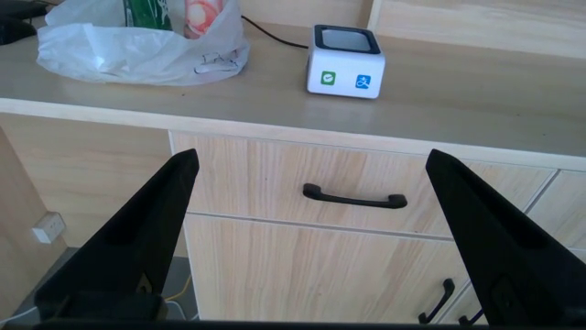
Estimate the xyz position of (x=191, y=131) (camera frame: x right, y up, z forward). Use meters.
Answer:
(-0.108, 0.044, 0.317)

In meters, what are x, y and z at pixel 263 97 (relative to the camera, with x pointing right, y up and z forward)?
(-0.037, 0.093, 0.369)

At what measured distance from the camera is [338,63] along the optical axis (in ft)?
1.203

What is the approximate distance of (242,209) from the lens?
1.309 ft

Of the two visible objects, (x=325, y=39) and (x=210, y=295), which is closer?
(x=325, y=39)

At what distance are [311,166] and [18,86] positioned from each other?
1.124 ft

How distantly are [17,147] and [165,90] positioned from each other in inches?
36.17

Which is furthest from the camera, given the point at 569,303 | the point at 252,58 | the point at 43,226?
the point at 43,226

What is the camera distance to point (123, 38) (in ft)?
0.908

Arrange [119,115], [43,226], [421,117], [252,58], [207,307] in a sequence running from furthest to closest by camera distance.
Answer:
[43,226], [207,307], [252,58], [421,117], [119,115]

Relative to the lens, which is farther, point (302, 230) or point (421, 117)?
point (302, 230)

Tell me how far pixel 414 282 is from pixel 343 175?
25.6 centimetres

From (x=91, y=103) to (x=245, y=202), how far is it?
0.673 ft

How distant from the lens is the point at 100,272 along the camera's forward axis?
0.223 feet

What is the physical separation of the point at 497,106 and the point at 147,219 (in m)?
0.494

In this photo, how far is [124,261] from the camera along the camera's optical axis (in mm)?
72

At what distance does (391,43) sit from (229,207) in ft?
1.706

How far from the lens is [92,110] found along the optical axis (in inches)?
12.17

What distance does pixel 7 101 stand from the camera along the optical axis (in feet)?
1.001

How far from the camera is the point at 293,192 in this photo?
37.7 centimetres

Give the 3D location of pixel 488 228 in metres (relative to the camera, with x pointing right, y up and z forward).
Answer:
(0.058, -0.017, 0.089)

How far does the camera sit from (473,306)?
52.1cm
